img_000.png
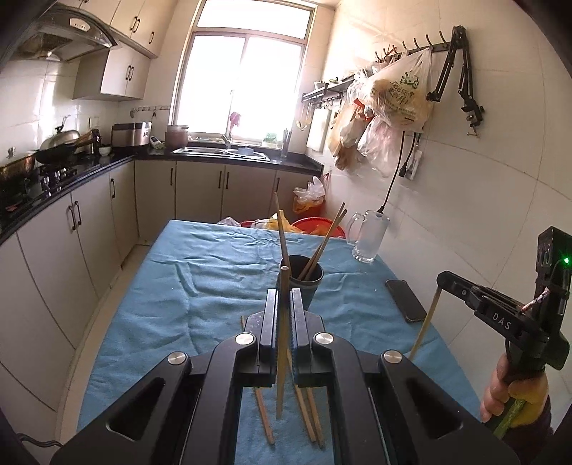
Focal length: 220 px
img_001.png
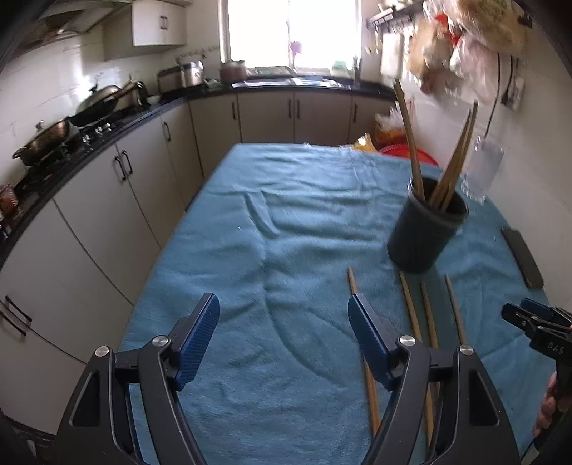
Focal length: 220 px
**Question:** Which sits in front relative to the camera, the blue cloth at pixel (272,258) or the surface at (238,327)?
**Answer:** the surface at (238,327)

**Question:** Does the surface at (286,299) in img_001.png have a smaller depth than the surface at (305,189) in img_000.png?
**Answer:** yes

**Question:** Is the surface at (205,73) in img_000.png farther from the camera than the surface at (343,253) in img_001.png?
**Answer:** yes

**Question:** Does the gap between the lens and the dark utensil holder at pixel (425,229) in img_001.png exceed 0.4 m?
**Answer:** no

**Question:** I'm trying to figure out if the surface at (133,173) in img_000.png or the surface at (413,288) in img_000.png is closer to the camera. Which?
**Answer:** the surface at (413,288) in img_000.png

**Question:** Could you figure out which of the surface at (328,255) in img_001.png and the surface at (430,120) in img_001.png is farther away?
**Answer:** the surface at (430,120) in img_001.png

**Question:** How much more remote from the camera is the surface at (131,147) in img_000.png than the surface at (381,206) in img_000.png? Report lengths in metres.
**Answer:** about 0.35 m

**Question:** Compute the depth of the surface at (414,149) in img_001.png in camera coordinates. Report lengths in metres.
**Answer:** about 0.20 m

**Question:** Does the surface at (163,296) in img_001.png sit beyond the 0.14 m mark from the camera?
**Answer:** yes

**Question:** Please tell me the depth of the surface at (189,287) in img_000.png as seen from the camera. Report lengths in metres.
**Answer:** about 0.41 m

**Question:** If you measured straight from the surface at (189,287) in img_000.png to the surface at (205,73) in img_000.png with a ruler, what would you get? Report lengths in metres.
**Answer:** about 2.11 m

